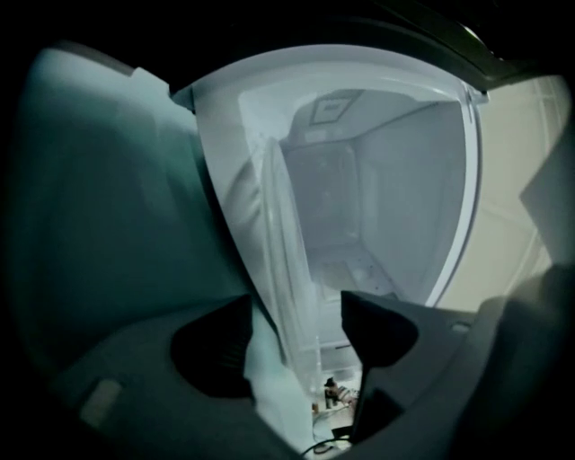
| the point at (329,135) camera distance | 26 centimetres. |
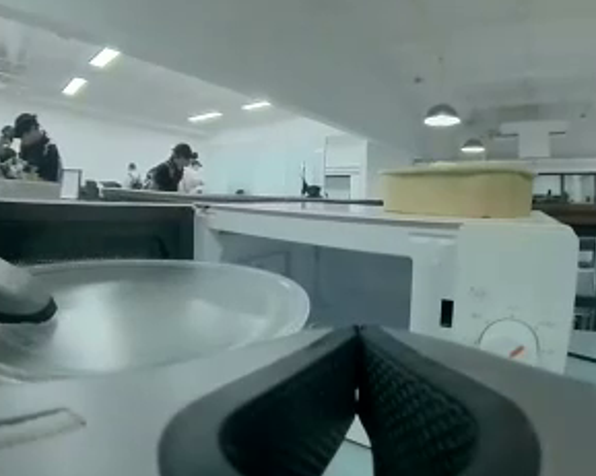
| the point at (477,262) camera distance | 21 centimetres. |
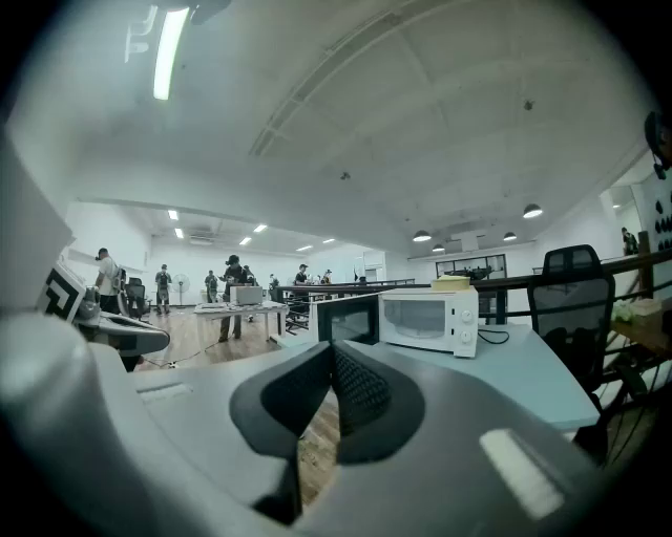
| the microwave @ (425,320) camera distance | 73 centimetres. |
